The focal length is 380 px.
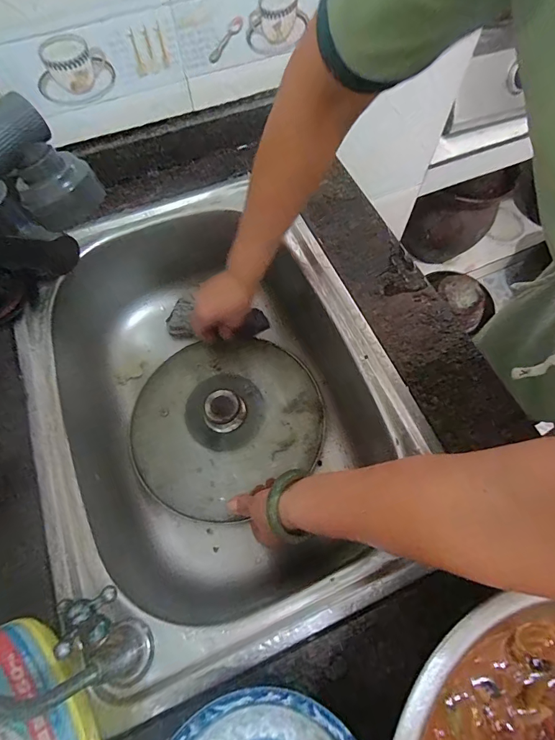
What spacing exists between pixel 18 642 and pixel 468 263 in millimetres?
1452

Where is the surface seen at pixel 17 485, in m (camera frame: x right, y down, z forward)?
(-0.236, 0.105, 0.344)

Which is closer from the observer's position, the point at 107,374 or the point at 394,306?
the point at 394,306

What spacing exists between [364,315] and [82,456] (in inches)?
15.52

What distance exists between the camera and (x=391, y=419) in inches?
15.09

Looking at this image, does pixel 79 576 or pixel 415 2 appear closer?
pixel 415 2

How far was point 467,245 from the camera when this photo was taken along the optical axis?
46.44 inches

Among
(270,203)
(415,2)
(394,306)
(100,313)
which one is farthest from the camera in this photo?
(100,313)

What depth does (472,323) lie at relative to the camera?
3.200 ft

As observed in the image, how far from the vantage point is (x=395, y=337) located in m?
0.415

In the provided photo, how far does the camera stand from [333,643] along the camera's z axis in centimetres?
30.4

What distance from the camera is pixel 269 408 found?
0.528 meters

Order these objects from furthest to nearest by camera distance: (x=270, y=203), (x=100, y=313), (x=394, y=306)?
(x=100, y=313) > (x=394, y=306) > (x=270, y=203)

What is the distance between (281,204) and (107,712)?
0.454 meters

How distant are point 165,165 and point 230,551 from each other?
19.87 inches

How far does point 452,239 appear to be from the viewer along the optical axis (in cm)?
114.5

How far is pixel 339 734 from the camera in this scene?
0.792ft

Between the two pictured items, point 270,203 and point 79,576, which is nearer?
point 79,576

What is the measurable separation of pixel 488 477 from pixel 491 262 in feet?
4.271

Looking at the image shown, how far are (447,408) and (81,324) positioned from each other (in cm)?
47.6

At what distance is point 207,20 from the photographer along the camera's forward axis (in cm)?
41.3

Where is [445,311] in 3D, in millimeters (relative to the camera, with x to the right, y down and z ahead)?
(190, -66, 427)

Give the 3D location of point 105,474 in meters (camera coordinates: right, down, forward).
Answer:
(-0.220, 0.133, 0.486)
